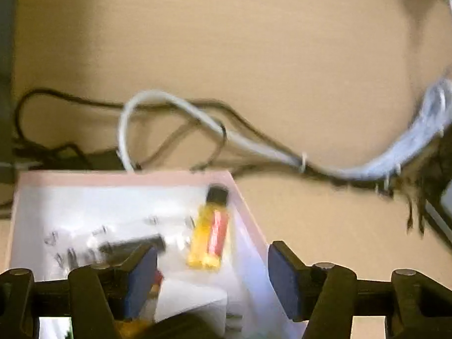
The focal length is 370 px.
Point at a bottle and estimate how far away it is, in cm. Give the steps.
Location: (211, 226)
Endpoints: (202, 268), (218, 184)
Size in pixels = √((218 − 202)² + (268 − 184)²) = 86 px
Physical size ≈ 7.9 cm
Distance from the camera = focal length × physical size ÷ size in pixels = 370 × 7.9 ÷ 86 = 34.0 cm
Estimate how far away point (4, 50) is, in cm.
20.5
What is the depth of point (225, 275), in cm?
32.8
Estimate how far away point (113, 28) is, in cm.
34.5
